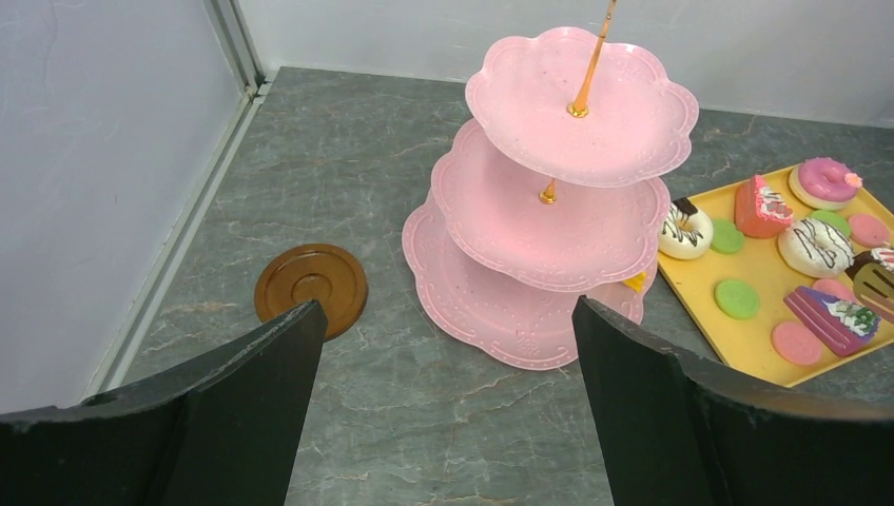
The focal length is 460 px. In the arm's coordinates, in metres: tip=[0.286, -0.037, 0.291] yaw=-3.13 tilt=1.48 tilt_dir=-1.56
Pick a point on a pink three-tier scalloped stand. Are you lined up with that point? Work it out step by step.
Pink three-tier scalloped stand: at (507, 253)
Spot straight below the gripper: (436, 465)
Error right in the picture ~ 0.053 m
Error up in the picture ~ 0.140 m
Picture right, in the arm's axes = (cos(yaw), sin(yaw)) = (cos(-3.13), sin(-3.13)) = (-1.000, -0.012)
Picture up, in the arm's axes = (-sin(yaw), cos(yaw)) = (0.012, -1.000)
Move = error right * picture right + error up * picture up = 0.053 * (-1.000, -0.012) + 0.140 * (0.012, -1.000) = (-0.051, -0.141) m
Target = tip + move = (0.286, -0.037) + (-0.051, -0.141) = (0.235, -0.178) m
Distance to move = sqrt((-0.051)**2 + (-0.141)**2) = 0.150 m
Lined up (within 0.02 m)? 0.150 >= 0.02, so no
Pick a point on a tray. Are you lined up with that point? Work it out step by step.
Tray: at (737, 337)
Spot straight below the gripper: (436, 465)
Error right in the picture ~ 0.297 m
Error up in the picture ~ 0.118 m
Picture right, in the arm's axes = (cos(yaw), sin(yaw)) = (cos(-3.13), sin(-3.13)) = (-1.000, -0.012)
Picture up, in the arm's axes = (-sin(yaw), cos(yaw)) = (0.012, -1.000)
Move = error right * picture right + error up * picture up = 0.297 * (-1.000, -0.012) + 0.118 * (0.012, -1.000) = (-0.296, -0.122) m
Target = tip + move = (0.286, -0.037) + (-0.296, -0.122) = (-0.010, -0.159) m
Distance to move = sqrt((-0.296)**2 + (-0.122)**2) = 0.320 m
Lined up (within 0.02 m)? 0.320 >= 0.02, so no
